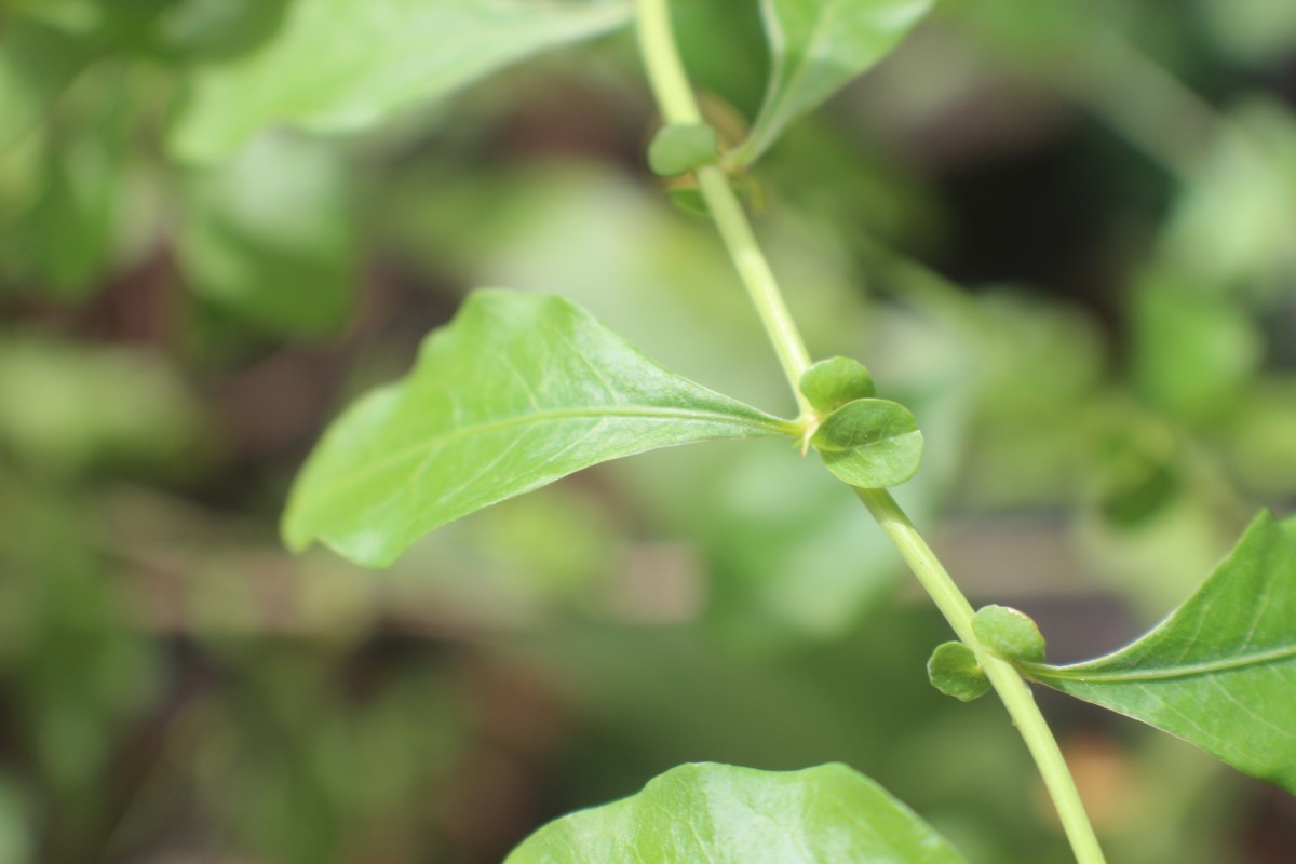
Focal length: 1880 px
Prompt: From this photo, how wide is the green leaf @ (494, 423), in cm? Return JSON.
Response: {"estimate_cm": 2}

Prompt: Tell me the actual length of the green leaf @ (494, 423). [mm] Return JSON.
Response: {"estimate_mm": 48}

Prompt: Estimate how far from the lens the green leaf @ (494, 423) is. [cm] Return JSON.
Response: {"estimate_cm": 18}

